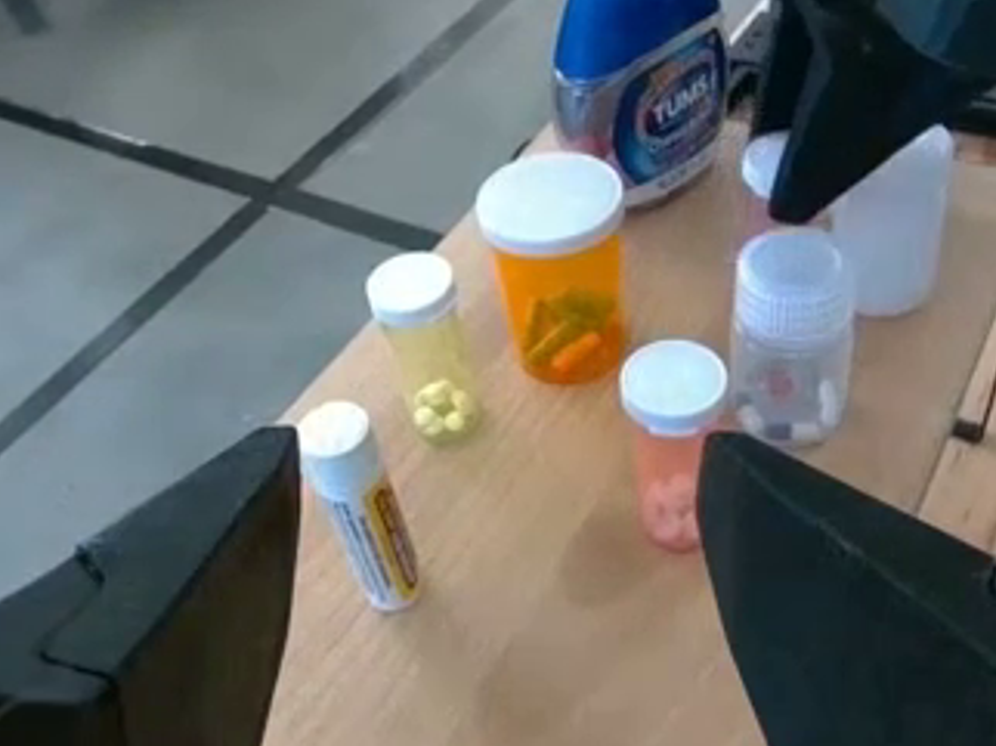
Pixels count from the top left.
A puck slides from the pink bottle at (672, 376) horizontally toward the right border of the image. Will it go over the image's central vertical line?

No.

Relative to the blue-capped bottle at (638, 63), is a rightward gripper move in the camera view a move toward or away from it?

Toward.

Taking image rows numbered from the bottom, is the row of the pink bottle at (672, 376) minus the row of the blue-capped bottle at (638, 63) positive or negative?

Negative.

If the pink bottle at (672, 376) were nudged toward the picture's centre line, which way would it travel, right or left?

Left.

